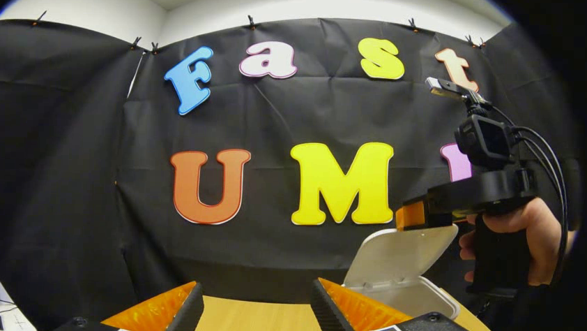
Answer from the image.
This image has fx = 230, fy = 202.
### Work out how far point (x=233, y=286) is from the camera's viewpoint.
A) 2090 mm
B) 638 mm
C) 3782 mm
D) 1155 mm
B)

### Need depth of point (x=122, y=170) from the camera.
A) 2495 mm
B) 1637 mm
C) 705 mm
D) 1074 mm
C)

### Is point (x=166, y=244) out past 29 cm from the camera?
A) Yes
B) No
A)

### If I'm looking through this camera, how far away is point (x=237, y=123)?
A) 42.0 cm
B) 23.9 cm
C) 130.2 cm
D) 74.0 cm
D)

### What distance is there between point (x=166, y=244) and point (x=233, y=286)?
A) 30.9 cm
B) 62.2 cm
A)

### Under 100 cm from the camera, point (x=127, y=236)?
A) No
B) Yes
B)

